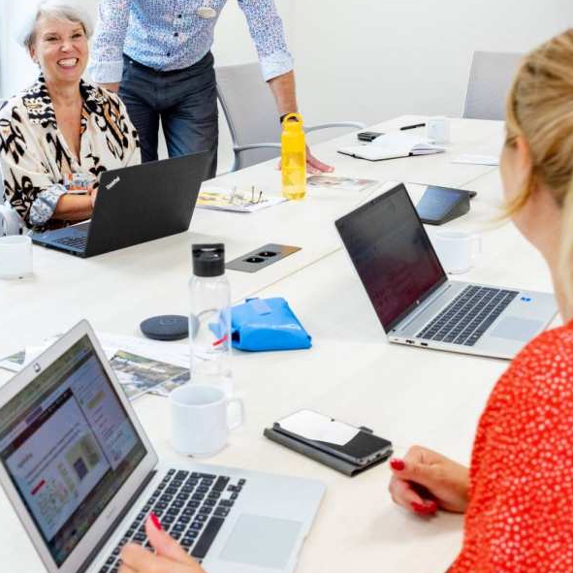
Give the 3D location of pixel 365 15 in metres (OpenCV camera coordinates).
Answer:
(0.42, -1.46, 5.82)

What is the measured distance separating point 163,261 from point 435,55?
358cm

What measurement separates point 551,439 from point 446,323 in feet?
3.84

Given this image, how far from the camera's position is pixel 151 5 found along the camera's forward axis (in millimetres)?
3962

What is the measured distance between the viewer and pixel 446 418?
1.68m

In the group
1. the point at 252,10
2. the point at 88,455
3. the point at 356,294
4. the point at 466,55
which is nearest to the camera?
the point at 88,455

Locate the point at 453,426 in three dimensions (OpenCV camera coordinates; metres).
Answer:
(0.25, 0.21, 1.66)

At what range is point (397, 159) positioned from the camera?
12.0 ft

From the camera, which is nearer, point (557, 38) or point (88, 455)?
point (557, 38)

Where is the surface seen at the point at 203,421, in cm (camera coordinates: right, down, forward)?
(-12, 19, 152)

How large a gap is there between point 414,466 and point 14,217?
197 centimetres

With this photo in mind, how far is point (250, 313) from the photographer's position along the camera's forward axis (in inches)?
77.9

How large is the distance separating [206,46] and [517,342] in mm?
2545

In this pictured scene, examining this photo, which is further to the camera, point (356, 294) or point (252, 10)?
point (252, 10)

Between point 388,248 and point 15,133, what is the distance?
1278mm

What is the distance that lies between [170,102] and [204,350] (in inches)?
94.4

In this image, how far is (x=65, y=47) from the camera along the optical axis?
9.73ft

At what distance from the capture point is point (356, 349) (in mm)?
1951

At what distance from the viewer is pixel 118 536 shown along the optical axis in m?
1.30

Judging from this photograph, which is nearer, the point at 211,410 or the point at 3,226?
the point at 211,410

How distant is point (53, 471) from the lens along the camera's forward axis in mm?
1236

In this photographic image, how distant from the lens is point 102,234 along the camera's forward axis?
98.2 inches

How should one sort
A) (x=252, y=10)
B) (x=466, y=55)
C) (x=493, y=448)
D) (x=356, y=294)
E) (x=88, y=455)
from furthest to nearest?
(x=466, y=55) → (x=252, y=10) → (x=356, y=294) → (x=88, y=455) → (x=493, y=448)
